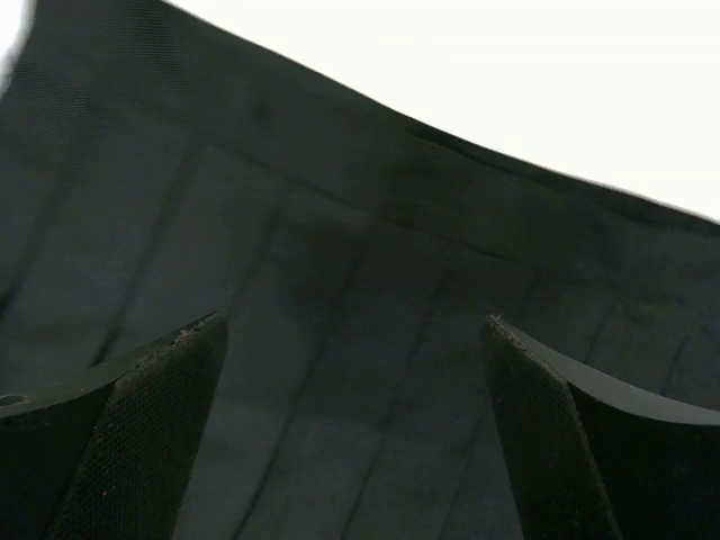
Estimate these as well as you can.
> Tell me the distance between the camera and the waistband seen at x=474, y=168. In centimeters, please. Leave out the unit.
19.9
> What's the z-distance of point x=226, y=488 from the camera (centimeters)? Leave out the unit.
21.3
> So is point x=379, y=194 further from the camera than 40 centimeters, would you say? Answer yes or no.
No.
